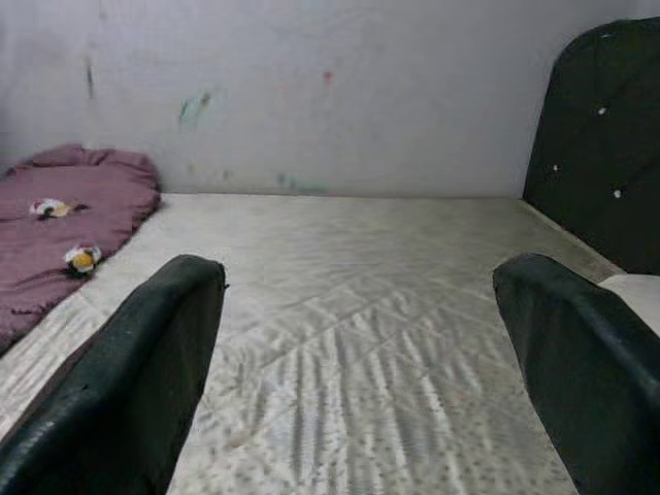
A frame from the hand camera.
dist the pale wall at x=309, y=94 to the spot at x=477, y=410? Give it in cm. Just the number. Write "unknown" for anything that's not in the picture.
102.3

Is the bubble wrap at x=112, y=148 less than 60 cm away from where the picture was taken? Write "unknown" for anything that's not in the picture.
unknown

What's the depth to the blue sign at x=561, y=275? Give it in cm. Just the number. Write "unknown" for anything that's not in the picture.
unknown

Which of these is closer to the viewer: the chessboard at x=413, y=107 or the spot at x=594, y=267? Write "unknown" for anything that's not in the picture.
unknown

